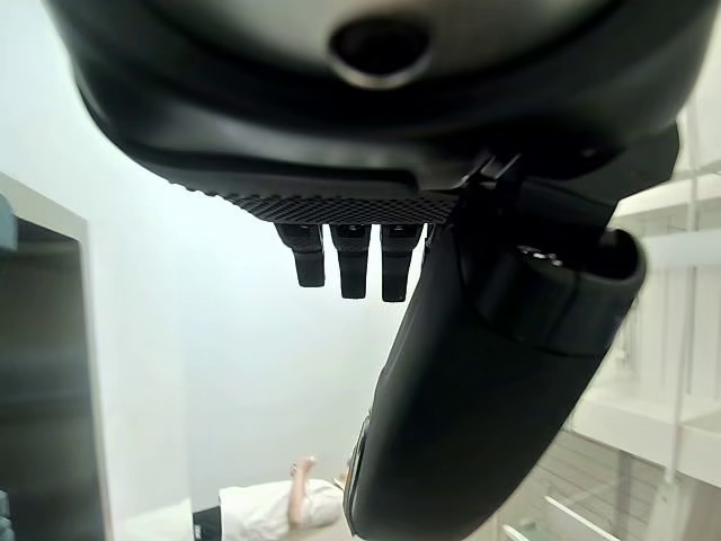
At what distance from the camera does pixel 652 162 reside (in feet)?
0.166

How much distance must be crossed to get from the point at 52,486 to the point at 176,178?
392 millimetres

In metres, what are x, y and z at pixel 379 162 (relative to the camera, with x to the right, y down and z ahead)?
(0.000, -0.021, 0.057)

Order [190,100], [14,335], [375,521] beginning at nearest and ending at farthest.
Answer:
[190,100] < [375,521] < [14,335]

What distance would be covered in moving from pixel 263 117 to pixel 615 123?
49 millimetres

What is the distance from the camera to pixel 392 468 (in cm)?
7.1

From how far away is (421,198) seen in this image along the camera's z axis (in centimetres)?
7.4

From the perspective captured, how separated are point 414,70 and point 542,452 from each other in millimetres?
70

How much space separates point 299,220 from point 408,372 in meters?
0.059

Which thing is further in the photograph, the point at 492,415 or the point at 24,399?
the point at 24,399

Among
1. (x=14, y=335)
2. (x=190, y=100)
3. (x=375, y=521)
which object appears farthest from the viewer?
(x=14, y=335)

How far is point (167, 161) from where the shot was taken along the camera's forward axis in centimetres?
6.0

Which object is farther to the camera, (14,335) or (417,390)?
(14,335)

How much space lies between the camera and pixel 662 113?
46 millimetres

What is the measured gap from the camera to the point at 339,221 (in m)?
0.103

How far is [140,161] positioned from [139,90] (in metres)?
0.020

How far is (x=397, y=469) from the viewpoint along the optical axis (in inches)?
2.78

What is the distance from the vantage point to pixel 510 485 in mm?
69

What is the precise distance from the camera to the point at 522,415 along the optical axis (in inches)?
2.39

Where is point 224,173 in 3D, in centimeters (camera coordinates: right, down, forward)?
(-2.6, -1.9, 5.9)

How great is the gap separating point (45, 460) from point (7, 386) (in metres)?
0.074

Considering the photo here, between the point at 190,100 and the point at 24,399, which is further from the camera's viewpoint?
the point at 24,399

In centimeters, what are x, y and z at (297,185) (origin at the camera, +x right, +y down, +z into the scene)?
(-1.5, -1.8, 6.2)
